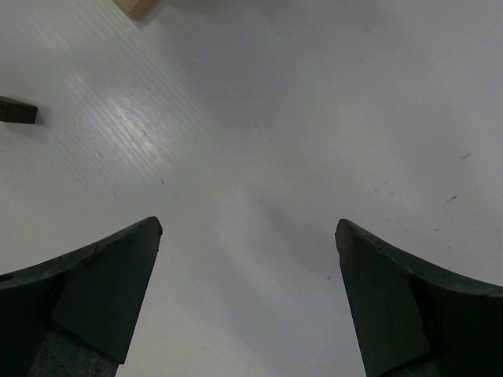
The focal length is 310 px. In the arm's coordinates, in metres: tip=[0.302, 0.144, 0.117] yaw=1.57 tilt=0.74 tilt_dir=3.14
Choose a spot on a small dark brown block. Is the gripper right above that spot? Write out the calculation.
Small dark brown block: pixel (14, 111)
Going straight down, the gripper lands at: (252, 191)
Gap right in the picture ≈ -0.174 m
Gap up in the picture ≈ 0.063 m
Picture right, in the arm's axes = (cos(yaw), sin(yaw)) = (cos(1.57), sin(1.57)) = (0.001, 1.000)
Picture up, in the arm's axes = (-sin(yaw), cos(yaw)) = (-1.000, 0.001)
Move = gap right × picture right + gap up × picture up = -0.174 × (0.001, 1.000) + 0.063 × (-1.000, 0.001) = (-0.063, -0.174) m
Target = tip + move = (0.302, 0.144) + (-0.063, -0.174) = (0.239, -0.030) m
Distance to move = √((-0.063)² + (-0.174)²) = 0.185 m
Lined up (within 0.02 m)? 0.185 ≥ 0.02, so no
